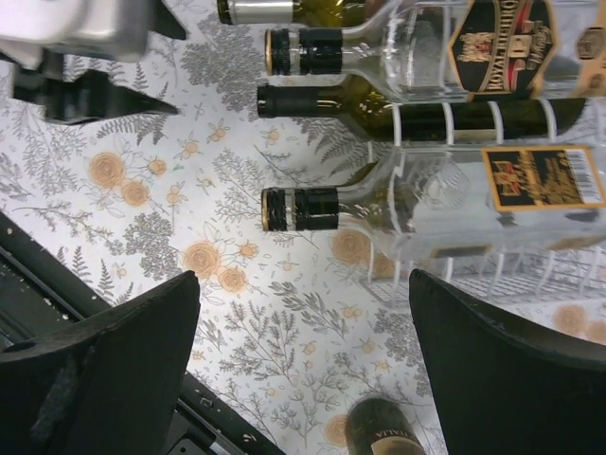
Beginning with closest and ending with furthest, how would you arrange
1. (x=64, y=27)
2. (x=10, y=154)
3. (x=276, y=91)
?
(x=64, y=27), (x=276, y=91), (x=10, y=154)

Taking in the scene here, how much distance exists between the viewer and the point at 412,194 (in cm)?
23.0

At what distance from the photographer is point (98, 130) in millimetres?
415

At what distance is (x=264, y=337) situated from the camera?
1.414 feet

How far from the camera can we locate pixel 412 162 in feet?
0.777

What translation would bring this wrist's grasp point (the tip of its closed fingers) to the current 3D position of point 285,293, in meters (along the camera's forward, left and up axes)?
(0.281, 0.023, -0.052)

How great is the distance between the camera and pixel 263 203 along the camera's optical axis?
0.799ft

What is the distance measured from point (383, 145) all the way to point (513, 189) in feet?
0.703

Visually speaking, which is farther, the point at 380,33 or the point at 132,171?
the point at 132,171

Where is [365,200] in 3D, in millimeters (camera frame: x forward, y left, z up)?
(244, -39, 20)

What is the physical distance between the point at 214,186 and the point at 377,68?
242 mm

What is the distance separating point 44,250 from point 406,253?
1.330ft

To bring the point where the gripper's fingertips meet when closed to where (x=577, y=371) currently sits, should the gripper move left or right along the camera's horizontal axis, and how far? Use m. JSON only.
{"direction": "right", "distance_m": 0.043}

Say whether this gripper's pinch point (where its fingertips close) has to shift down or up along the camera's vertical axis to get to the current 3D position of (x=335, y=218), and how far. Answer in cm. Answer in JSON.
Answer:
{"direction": "up", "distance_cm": 2.8}

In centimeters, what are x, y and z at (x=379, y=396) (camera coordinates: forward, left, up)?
(43.9, -8.6, -19.6)

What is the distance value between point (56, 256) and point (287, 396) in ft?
1.021

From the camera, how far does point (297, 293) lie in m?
0.430

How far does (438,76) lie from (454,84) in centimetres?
1.2

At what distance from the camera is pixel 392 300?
1.424ft

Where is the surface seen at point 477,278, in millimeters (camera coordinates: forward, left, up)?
(434, -201, -55)

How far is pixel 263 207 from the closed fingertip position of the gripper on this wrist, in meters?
0.104

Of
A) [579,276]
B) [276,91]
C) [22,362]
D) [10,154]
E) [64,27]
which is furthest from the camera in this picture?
[579,276]

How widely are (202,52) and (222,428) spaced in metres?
0.441

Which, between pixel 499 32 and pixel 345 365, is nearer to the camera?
pixel 499 32

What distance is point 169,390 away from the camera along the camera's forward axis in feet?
0.381

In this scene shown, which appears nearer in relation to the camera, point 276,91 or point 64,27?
point 64,27

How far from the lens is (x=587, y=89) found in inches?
9.62
